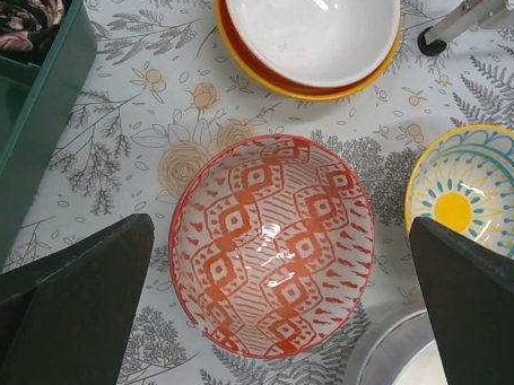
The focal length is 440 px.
The horizontal offset in the image from the tool tip to the yellow-rimmed bowl at 482,182 is 15.4 cm to the right.
From the end effector fingertips to the red-patterned bowl at 272,229 it is 13.2 cm.
The along-axis distance from the fingertips to the yellow-rimmed bowl at 482,182 works out to 13.1 cm.
